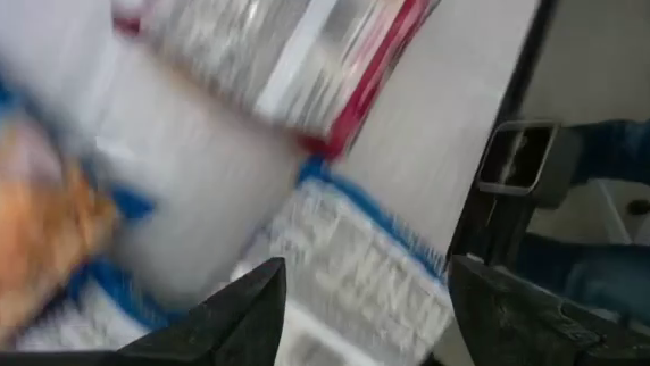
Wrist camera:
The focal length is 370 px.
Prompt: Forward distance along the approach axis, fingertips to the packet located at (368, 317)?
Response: 0.057 m

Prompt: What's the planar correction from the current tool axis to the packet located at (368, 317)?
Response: right: 0.005 m, down: 0.058 m

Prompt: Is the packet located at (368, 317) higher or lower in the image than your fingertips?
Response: lower

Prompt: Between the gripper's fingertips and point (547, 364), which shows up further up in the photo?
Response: the gripper's fingertips

